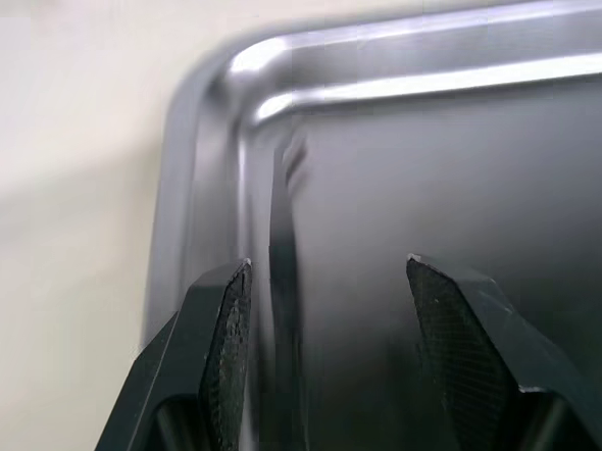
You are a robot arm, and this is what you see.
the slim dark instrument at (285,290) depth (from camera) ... 11.2 centimetres
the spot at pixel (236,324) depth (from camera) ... 7.8 centimetres
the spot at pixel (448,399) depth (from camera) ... 7.6 centimetres
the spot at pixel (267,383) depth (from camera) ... 9.9 centimetres
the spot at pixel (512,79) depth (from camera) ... 16.0 centimetres
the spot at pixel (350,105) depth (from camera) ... 15.9 centimetres
